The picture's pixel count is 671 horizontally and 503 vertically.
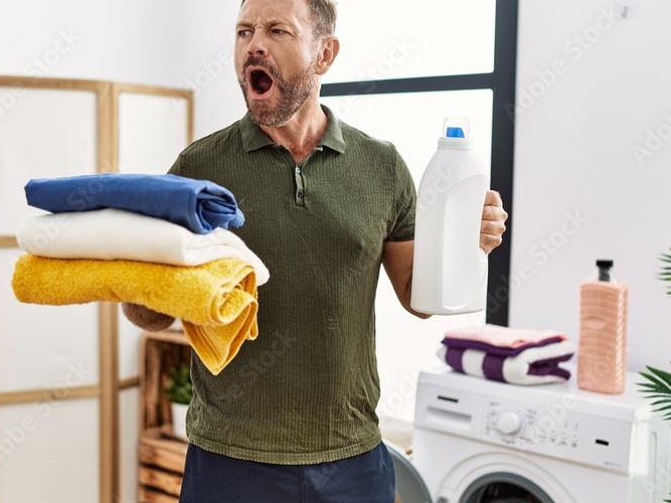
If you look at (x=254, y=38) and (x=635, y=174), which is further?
(x=635, y=174)

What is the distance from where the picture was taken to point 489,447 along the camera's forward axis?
7.21 ft

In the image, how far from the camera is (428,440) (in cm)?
231

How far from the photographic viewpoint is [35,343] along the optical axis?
9.04ft

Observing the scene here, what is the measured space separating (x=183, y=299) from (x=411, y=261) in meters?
0.58

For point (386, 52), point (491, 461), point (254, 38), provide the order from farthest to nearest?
point (386, 52), point (491, 461), point (254, 38)

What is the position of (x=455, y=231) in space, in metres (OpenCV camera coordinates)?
(0.19, -0.03, 1.38)

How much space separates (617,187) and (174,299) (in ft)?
5.52

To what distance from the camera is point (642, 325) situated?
236cm

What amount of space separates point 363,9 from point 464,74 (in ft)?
1.69

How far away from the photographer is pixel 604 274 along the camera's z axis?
2209mm

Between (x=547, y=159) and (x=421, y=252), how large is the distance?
1251 millimetres

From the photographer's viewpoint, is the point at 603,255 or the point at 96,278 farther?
the point at 603,255

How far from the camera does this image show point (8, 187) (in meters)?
2.69

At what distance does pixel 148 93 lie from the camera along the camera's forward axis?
2.97 metres

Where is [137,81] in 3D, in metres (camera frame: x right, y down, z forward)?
(-0.75, -0.64, 3.19)

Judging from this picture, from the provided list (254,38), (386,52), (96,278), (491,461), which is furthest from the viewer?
(386,52)

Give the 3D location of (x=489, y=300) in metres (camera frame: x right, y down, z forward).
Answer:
(0.47, 0.15, 2.65)

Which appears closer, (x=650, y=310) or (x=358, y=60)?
(x=650, y=310)

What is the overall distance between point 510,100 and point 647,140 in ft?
1.40

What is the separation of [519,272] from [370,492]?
4.22ft

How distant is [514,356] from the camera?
2189mm

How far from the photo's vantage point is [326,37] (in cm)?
152
